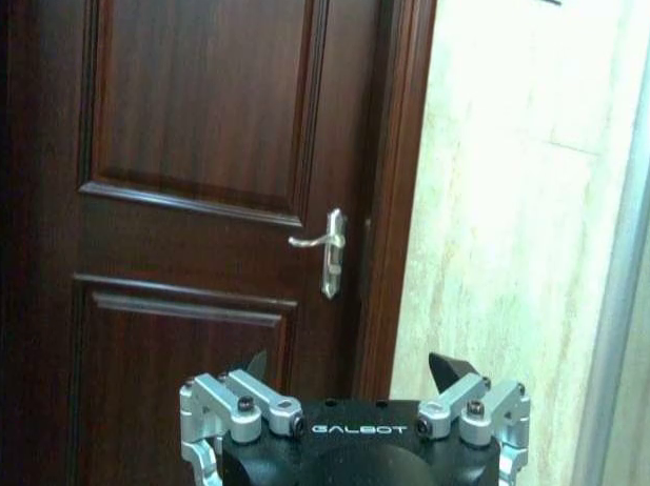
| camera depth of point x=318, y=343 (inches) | 29.4 |
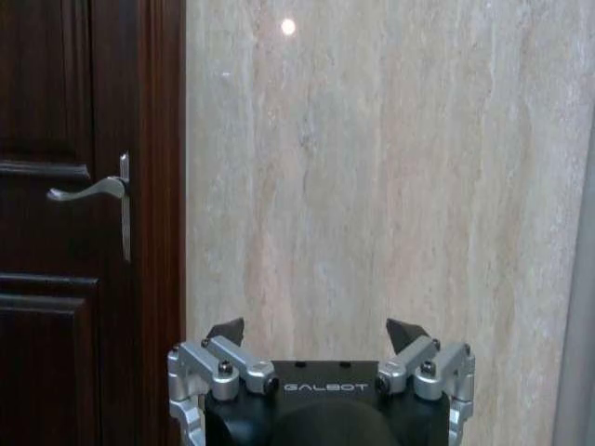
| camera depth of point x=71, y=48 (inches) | 17.9 |
